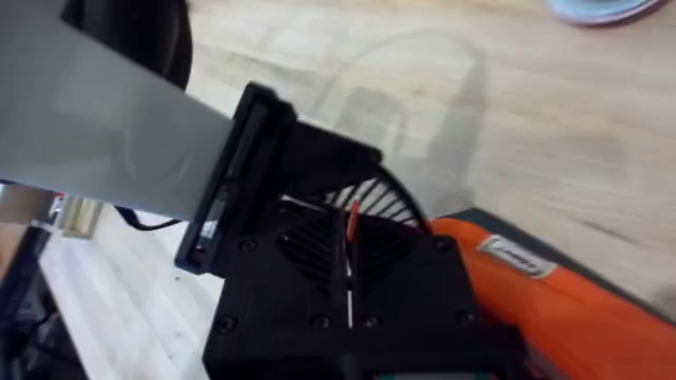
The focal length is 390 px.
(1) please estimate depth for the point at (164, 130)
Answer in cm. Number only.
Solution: 16.2
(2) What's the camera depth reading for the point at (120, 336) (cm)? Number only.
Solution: 51.5
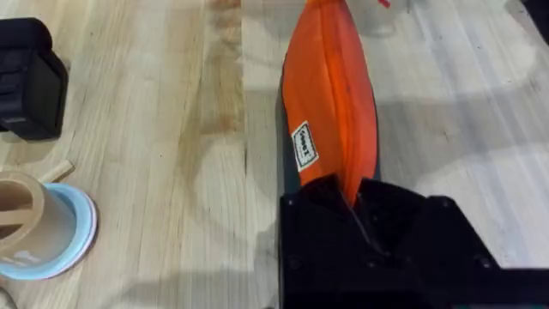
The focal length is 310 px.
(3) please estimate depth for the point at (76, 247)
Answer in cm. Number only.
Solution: 25.4
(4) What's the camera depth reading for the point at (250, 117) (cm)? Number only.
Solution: 32.9
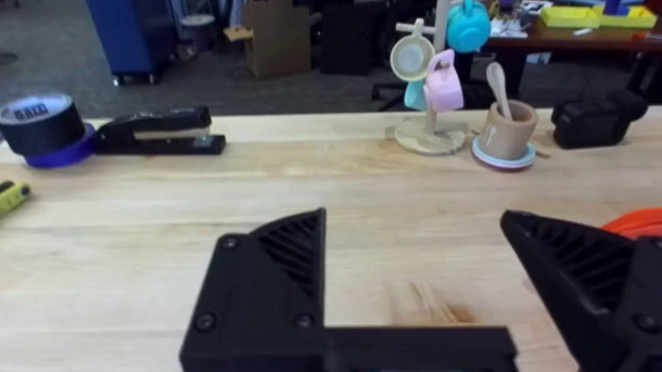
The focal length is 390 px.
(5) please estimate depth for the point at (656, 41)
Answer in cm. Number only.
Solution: 128.8
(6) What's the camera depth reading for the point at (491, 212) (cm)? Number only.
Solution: 45.5
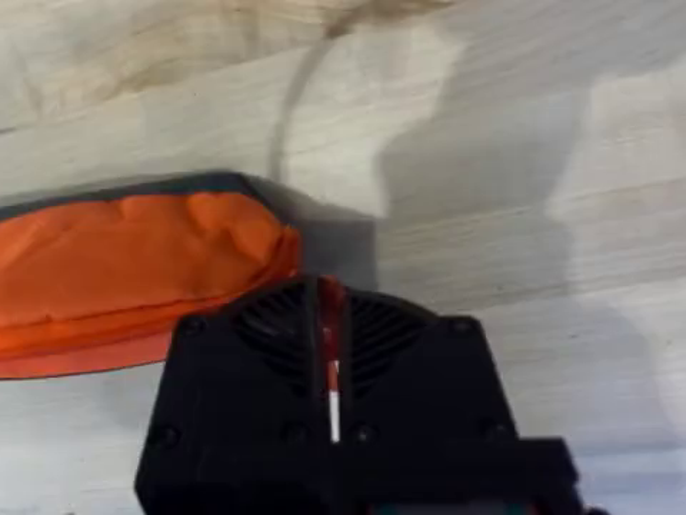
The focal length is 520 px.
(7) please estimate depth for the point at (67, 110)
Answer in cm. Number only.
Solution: 25.5
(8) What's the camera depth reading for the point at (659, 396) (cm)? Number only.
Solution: 26.0
